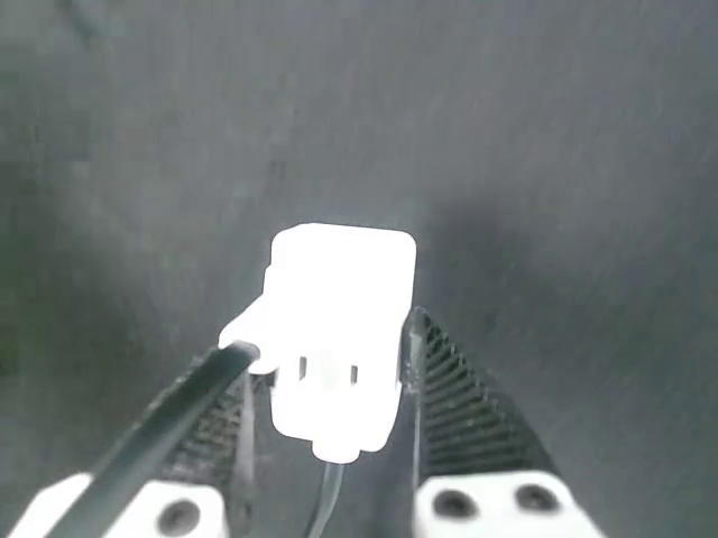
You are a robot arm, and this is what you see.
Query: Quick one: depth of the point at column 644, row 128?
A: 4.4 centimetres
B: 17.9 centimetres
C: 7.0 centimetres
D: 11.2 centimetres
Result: B
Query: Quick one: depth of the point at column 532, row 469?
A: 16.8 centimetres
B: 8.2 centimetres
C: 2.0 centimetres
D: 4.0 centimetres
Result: B
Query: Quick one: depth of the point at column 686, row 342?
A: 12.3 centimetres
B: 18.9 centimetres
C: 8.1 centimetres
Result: B
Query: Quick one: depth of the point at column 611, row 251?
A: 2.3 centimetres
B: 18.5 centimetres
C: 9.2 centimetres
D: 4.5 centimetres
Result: B
